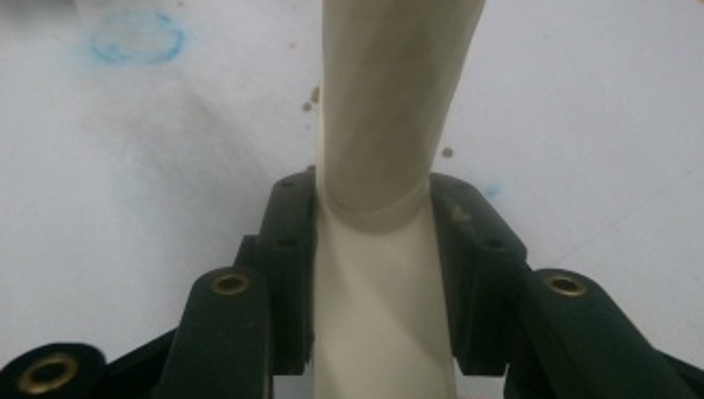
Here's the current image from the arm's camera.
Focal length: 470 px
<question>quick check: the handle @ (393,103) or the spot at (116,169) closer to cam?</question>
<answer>the handle @ (393,103)</answer>
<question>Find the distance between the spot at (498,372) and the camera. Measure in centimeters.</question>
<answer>8.3 centimeters</answer>
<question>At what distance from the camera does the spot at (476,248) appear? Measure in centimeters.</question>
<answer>7.8 centimeters</answer>
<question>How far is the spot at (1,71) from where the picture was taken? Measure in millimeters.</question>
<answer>226 millimeters</answer>
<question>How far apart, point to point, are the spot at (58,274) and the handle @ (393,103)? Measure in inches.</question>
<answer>6.9 inches</answer>
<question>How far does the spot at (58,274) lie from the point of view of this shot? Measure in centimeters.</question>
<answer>18.4 centimeters</answer>
